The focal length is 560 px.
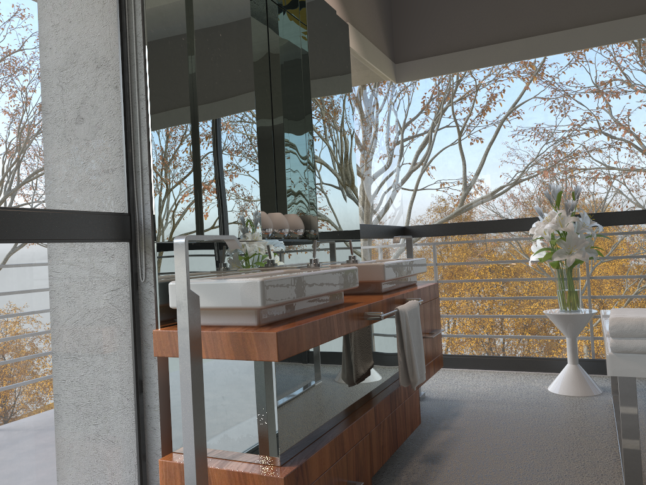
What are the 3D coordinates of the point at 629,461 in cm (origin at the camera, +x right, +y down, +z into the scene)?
(109, 80, 199)

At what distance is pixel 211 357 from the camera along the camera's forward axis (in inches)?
65.0

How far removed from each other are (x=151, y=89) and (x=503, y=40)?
117 inches

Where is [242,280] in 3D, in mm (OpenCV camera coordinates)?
(-237, 127, 1649)

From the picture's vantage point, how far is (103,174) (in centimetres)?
569

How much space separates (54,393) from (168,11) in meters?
4.35

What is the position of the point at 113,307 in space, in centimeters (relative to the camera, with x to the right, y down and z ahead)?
(-196, 66, 525)

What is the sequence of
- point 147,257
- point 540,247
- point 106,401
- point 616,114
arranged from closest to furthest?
1. point 147,257
2. point 540,247
3. point 106,401
4. point 616,114

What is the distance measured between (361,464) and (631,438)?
0.96 metres

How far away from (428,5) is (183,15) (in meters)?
2.73

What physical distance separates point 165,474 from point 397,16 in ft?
12.2

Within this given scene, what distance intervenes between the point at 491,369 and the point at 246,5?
299 centimetres

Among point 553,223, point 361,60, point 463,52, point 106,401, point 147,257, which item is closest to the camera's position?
point 147,257

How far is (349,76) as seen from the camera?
3426 mm

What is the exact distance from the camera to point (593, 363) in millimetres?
3759

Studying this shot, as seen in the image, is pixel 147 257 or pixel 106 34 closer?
pixel 147 257

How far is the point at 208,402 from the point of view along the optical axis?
1.74 metres

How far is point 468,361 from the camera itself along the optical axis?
4.12 metres

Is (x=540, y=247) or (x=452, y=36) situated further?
(x=452, y=36)

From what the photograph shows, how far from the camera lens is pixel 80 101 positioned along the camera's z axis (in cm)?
581

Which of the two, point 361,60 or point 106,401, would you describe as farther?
point 361,60

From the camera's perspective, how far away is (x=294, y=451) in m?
1.70

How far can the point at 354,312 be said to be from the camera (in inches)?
81.6
